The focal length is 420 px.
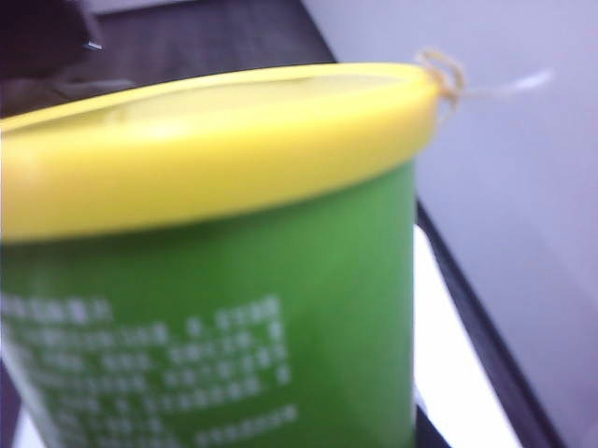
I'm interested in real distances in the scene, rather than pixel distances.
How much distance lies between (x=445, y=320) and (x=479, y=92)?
2.075 feet

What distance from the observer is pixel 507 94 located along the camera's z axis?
81.1 cm

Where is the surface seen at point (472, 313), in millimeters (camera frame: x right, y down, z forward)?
(480, 259, 1220)

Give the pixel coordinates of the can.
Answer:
[234, 317]

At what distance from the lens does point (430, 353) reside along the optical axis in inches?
17.28

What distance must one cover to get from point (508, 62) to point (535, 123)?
0.423ft

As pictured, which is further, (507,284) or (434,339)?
(507,284)

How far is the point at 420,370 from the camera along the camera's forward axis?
0.428 m

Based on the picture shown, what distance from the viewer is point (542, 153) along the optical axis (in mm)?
766

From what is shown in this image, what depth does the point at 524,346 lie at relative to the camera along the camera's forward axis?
3.304 feet

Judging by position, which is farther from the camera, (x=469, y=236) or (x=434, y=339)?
(x=469, y=236)

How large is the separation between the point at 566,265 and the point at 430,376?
507mm

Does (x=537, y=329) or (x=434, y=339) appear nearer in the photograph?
(x=434, y=339)

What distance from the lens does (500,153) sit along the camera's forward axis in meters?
0.899

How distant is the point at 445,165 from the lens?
1191 millimetres

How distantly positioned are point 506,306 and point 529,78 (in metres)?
0.553

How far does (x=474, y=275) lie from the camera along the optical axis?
1185mm

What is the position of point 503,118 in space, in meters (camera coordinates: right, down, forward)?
(0.398, -0.210, 0.856)
